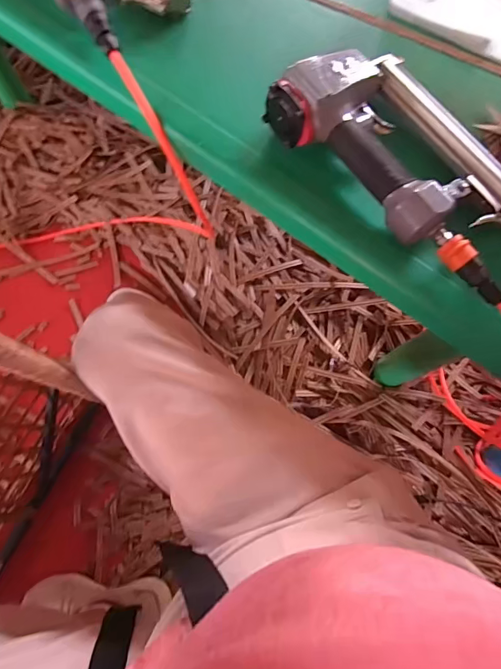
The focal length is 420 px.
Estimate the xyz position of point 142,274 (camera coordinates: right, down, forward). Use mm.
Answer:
(-228, -131, 876)

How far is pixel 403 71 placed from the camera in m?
0.388

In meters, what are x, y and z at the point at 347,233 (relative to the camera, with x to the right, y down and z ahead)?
(0.097, -0.101, 0.399)

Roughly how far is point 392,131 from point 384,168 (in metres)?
0.076

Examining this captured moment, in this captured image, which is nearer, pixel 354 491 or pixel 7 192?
pixel 354 491

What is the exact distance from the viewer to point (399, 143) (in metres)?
0.405

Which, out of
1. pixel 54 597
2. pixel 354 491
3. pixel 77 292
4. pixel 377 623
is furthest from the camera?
pixel 77 292

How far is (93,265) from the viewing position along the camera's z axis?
88.1 centimetres

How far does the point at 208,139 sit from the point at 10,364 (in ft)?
0.889

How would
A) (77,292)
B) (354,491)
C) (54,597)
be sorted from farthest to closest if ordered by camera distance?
(77,292), (54,597), (354,491)

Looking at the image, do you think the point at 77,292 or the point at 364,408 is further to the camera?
the point at 77,292

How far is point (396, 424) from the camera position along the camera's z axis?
78.1 centimetres

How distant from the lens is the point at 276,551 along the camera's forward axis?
334 millimetres

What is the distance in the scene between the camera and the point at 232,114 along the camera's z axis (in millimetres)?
411

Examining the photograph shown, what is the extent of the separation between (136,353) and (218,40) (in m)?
0.361

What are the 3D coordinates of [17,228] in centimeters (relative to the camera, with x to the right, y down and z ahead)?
(-50.0, -23.1, 88.9)

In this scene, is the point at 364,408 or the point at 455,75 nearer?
the point at 455,75

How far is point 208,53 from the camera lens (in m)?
0.435

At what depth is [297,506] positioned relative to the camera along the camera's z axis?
1.225 feet

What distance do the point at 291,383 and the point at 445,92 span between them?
54.0 centimetres

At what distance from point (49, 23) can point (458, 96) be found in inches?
18.21

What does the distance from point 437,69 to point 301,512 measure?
19.52 inches

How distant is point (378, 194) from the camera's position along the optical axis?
14.26 inches
